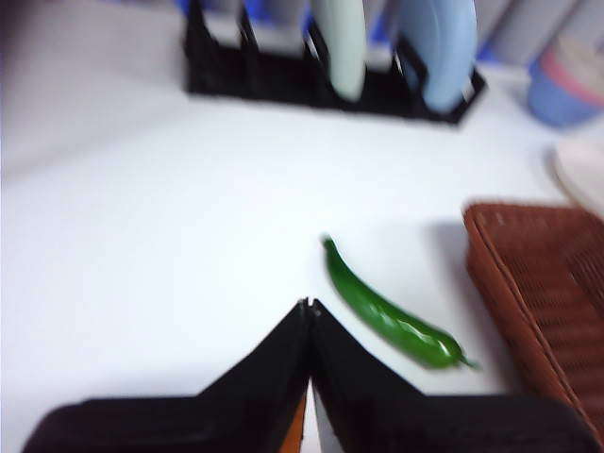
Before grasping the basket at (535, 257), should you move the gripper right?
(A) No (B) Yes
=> B
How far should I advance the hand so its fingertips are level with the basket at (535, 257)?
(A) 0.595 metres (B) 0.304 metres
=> B
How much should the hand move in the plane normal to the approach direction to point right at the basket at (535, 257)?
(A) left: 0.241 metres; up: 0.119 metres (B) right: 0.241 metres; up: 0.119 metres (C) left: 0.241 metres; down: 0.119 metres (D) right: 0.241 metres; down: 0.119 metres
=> D
